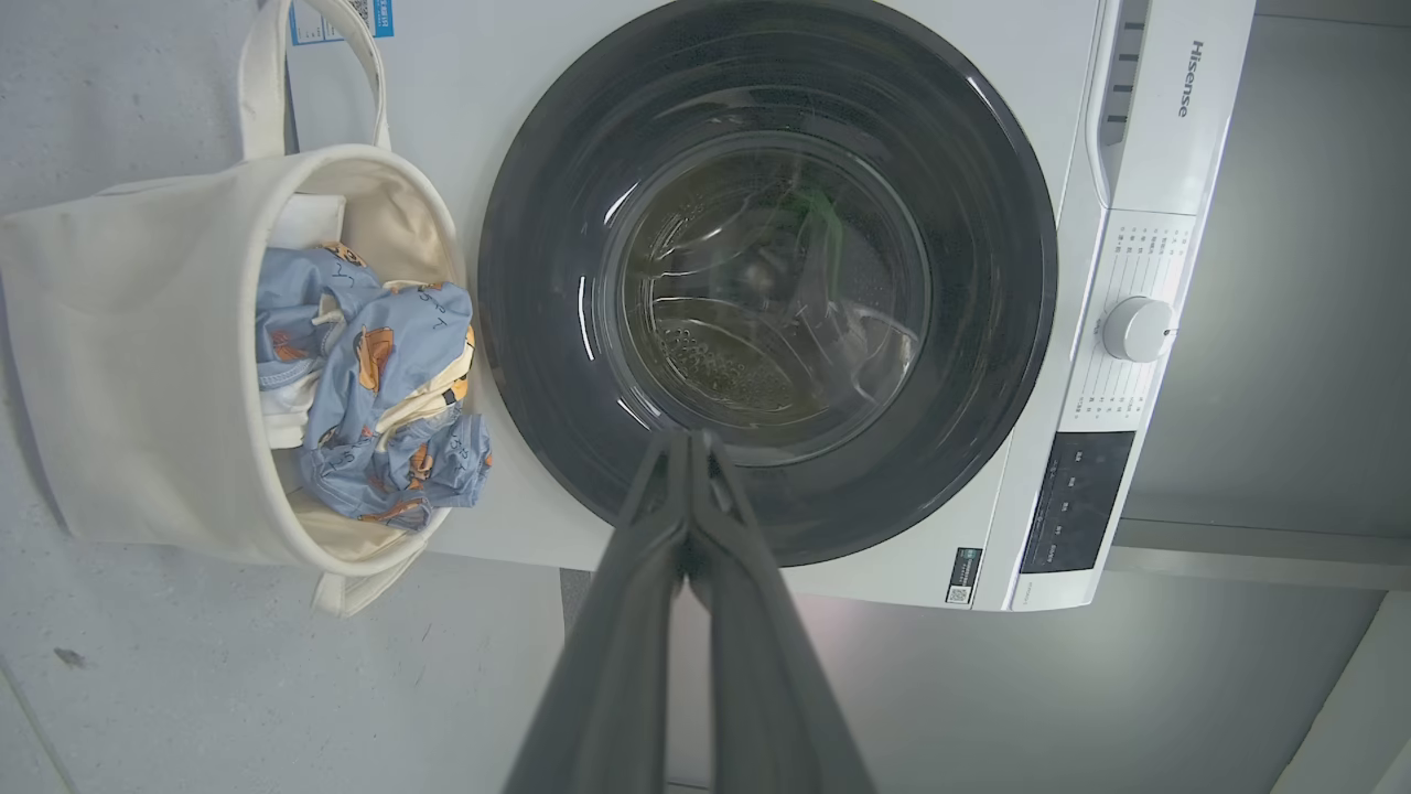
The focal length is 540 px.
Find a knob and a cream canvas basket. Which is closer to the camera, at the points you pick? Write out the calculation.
Knob: at (1137, 328), depth ≈ 46.7 cm
Cream canvas basket: at (122, 363), depth ≈ 29.6 cm
Compare the depths: 29.6 < 46.7
Closer to the camera: cream canvas basket
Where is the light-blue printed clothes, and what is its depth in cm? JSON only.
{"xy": [365, 387], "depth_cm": 37.9}
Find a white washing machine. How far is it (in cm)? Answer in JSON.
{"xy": [1148, 98], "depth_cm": 42.5}
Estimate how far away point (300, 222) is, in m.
0.39
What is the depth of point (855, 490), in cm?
51.6
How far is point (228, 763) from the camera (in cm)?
52.3
